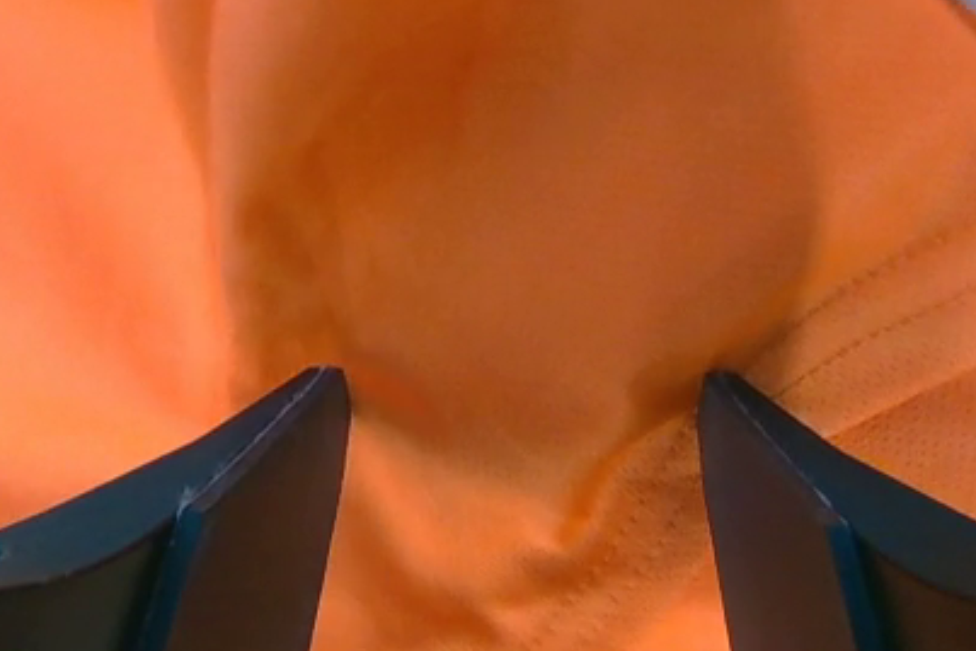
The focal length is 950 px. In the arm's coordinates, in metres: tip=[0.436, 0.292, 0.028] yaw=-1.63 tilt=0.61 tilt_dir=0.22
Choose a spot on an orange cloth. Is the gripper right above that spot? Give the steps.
Orange cloth: at (446, 49)
Spot straight below the gripper: (516, 394)
Error right in the image ≈ -0.010 m
Error up in the image ≈ 0.052 m
Image right, in the arm's axes = (cos(yaw), sin(yaw)) = (cos(-1.63), sin(-1.63)) = (-0.059, -0.998)
Image up, in the arm's axes = (-sin(yaw), cos(yaw)) = (0.998, -0.059)
Move = error right · image right + error up · image up = -0.010 · (-0.059, -0.998) + 0.052 · (0.998, -0.059) = (0.052, 0.007) m
New position = tip + move = (0.436, 0.292) + (0.052, 0.007) = (0.488, 0.299) m
Distance to move = √(0.052² + 0.007²) = 0.052 m
Lined up (within 0.02 m)? 0.052 ≥ 0.02, so no
